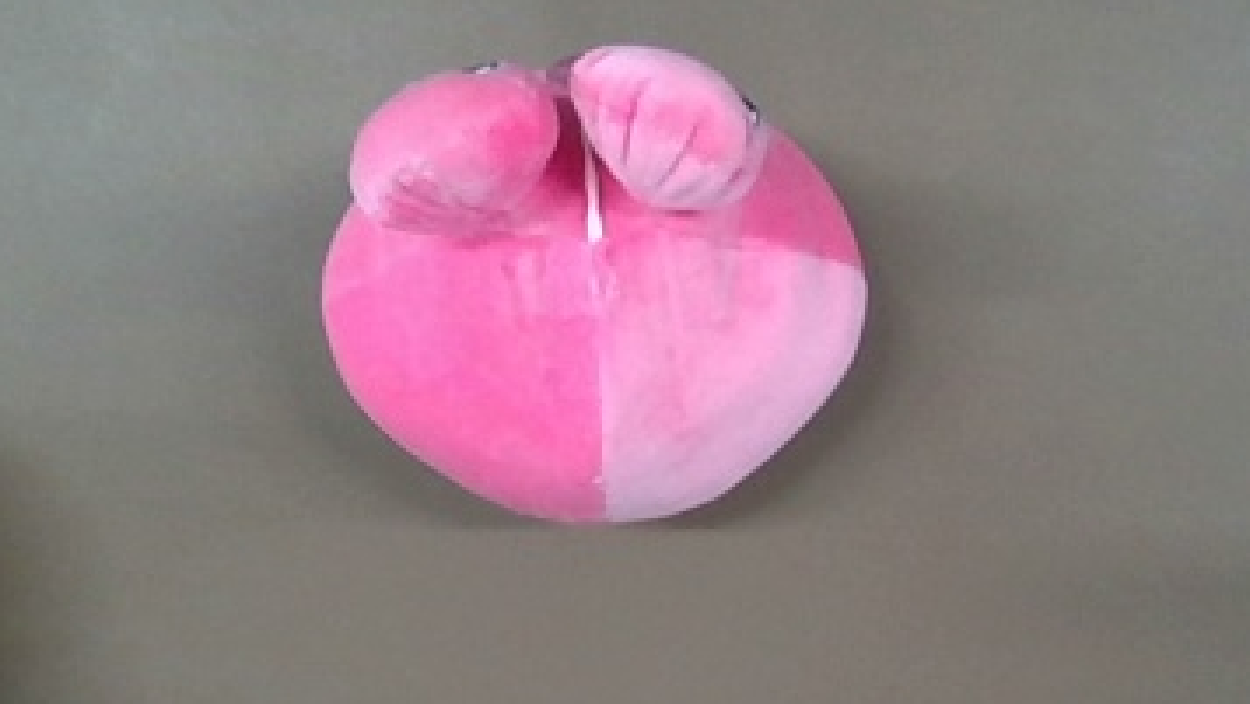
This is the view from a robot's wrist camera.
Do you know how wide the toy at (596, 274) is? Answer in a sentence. The width of the toy at (596, 274) is 7.1 in.
